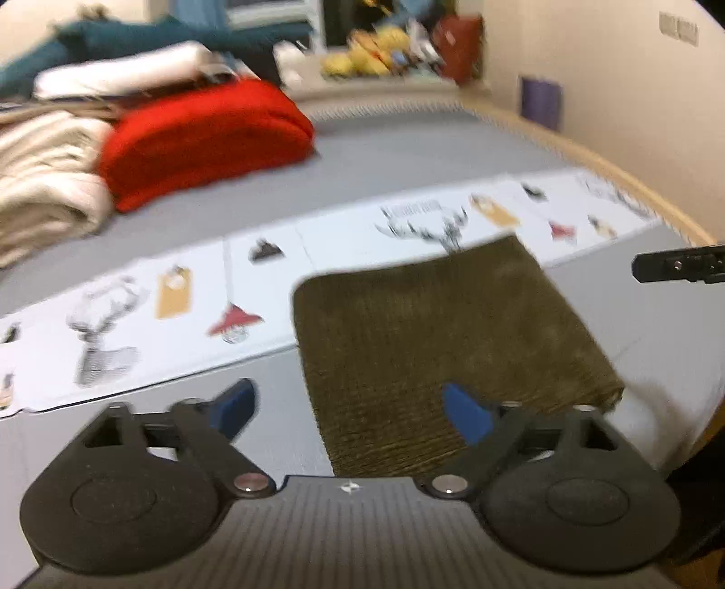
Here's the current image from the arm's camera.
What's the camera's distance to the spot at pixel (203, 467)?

0.064 m.

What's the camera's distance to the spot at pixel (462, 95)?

1.361 m.

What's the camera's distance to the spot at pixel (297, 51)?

1.126 m.

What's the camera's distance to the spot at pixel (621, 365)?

0.349 m.

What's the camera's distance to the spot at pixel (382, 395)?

0.292 m.

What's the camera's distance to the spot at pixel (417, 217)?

0.627 m.

